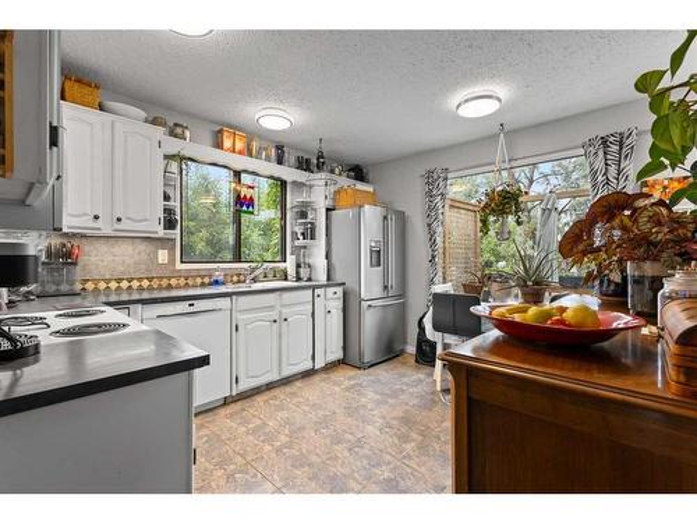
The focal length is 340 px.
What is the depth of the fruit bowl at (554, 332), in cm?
76.9
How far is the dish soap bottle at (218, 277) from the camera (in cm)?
331.8
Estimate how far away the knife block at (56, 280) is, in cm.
242.8
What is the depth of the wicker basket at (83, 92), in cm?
233.6
